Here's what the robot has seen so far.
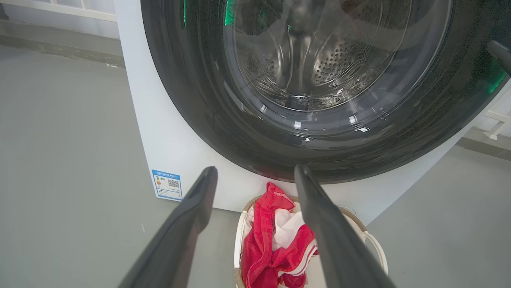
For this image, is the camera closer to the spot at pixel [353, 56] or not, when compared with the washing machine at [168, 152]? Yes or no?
Yes.
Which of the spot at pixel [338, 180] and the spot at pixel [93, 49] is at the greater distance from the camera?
The spot at pixel [93, 49].
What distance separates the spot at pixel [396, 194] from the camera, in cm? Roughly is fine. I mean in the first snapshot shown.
47cm.
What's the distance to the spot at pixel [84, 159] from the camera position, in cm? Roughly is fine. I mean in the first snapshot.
66cm.
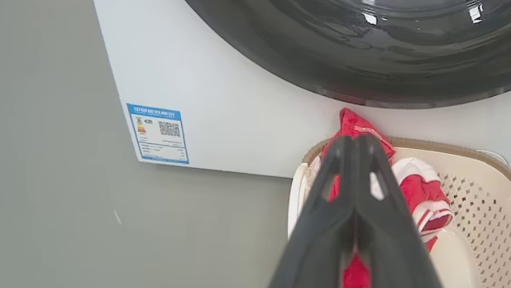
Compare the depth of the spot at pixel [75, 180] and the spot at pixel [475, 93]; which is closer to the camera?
The spot at pixel [475, 93].
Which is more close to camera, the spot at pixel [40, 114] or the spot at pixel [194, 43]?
The spot at pixel [194, 43].
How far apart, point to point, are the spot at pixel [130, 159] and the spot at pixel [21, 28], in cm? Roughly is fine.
48cm.
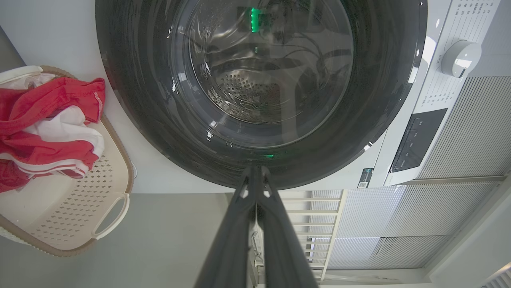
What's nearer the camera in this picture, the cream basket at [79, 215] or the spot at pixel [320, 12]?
The spot at pixel [320, 12].
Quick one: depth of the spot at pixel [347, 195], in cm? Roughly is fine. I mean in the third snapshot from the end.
48cm.
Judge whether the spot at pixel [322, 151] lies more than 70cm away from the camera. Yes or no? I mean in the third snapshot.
No.
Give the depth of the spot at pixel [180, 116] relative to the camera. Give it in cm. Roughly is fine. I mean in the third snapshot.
38cm.
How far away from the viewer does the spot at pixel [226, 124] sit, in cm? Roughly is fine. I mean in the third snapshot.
43cm.
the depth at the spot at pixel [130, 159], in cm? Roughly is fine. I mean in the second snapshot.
74cm.
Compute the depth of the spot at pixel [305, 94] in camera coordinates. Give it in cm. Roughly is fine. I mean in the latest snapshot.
37cm.
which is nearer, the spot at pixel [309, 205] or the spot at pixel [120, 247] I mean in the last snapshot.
The spot at pixel [120, 247].
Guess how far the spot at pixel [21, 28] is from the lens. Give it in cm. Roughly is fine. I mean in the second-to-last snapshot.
99cm.
